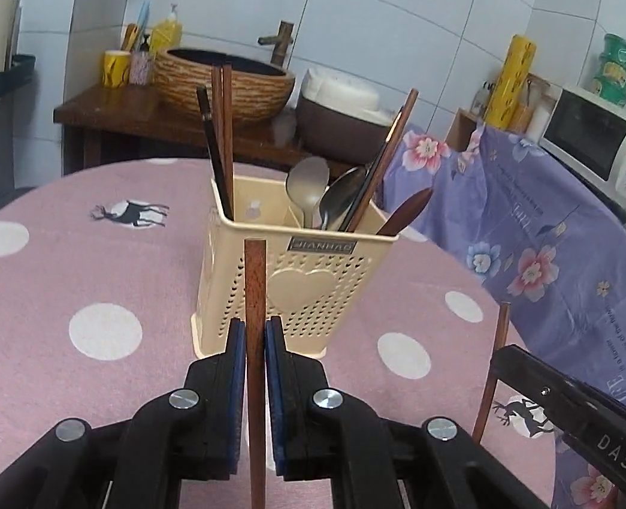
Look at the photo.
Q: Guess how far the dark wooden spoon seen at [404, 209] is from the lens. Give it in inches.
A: 11.0
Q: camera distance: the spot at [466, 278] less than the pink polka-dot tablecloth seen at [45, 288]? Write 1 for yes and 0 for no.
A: 0
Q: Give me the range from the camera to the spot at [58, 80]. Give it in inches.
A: 26.7
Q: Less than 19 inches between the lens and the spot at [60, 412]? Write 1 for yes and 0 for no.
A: 1
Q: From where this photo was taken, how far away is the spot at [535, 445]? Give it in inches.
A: 13.6
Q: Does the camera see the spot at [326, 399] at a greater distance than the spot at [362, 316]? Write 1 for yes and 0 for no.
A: 0
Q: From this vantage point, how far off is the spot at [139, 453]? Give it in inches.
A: 2.3
